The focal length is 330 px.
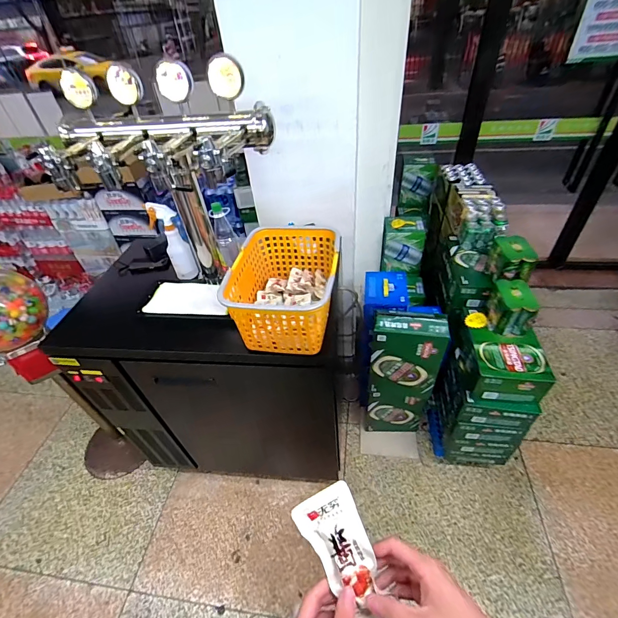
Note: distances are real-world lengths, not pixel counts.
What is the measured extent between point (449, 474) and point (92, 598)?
5.196 feet

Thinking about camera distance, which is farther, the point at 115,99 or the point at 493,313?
the point at 493,313

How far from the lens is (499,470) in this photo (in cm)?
157.0

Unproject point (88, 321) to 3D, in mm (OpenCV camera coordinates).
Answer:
(-757, 44, 1141)

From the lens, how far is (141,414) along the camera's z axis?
4.194ft

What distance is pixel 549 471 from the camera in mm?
1558

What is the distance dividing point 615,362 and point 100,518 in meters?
2.844

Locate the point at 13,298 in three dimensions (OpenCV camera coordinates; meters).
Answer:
(-1.014, -0.037, 1.141)

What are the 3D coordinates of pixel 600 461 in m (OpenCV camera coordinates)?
(1.378, 0.721, 1.574)

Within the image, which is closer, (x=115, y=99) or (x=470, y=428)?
(x=115, y=99)

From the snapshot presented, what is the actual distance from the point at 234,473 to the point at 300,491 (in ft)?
1.094

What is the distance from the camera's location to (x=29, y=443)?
181.4 centimetres

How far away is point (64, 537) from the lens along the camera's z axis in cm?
148.0

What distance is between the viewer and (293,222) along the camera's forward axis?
1359mm

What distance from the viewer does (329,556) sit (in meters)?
0.396

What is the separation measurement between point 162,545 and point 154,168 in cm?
152.3

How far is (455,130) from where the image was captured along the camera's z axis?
6.495ft

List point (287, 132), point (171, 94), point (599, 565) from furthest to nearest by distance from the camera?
point (599, 565)
point (287, 132)
point (171, 94)

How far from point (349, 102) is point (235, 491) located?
1.684 m

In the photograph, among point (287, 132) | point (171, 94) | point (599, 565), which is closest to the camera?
point (171, 94)

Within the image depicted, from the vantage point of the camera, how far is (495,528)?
1406 millimetres

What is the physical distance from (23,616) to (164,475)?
0.631m

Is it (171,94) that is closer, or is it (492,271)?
(171,94)
